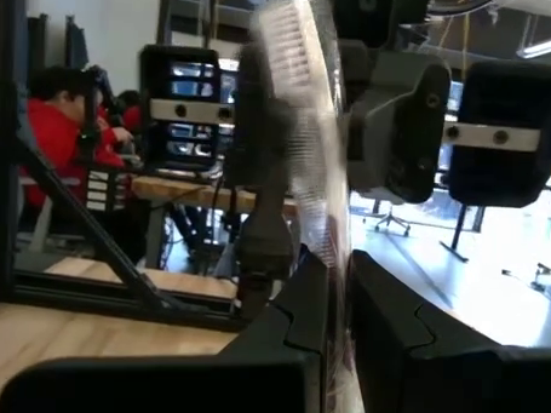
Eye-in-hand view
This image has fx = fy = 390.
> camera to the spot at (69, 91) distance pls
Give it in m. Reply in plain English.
Relative to the camera, the spot at (69, 91) sits at a depth of 1.798 m.
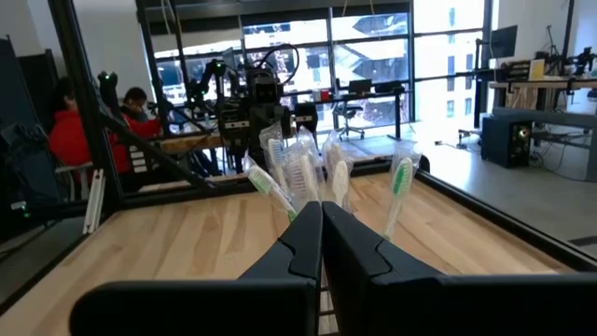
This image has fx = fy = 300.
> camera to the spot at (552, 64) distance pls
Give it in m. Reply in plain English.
Relative to the camera, the spot at (552, 64) sits at a depth of 3.079 m.
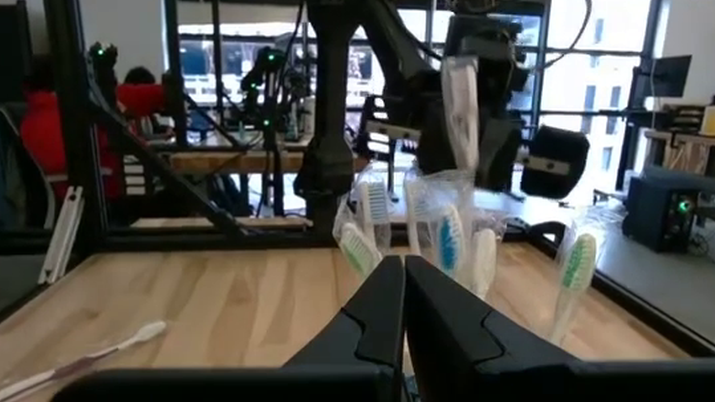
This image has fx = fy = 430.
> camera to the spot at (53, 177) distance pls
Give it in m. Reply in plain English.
Relative to the camera, the spot at (53, 177) sits at a depth of 1.946 m.
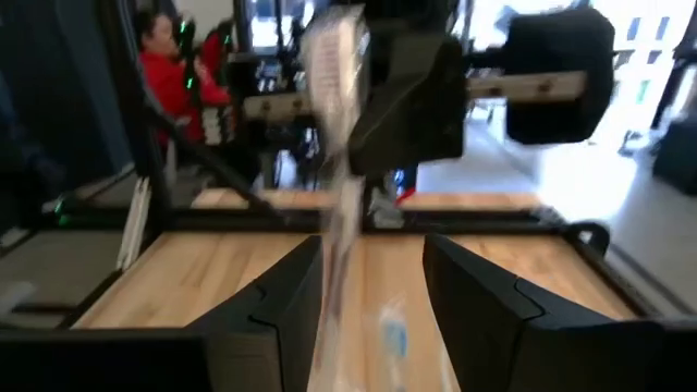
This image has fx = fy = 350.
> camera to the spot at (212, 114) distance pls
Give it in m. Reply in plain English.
Relative to the camera, the spot at (212, 114) sits at a depth of 1.705 m.
